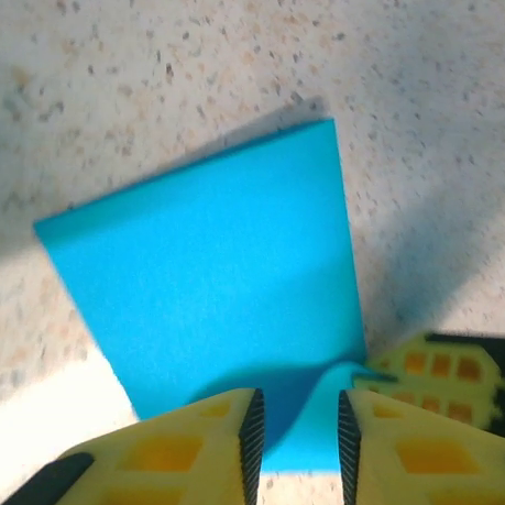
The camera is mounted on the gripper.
### In this image, is the blue paper near (208,275) narrower than 20 cm? Reply YES or NO.
YES.

### How far does the camera sit from the blue paper near (208,275)? Tell me briefly.
Roughly 14.4 cm.

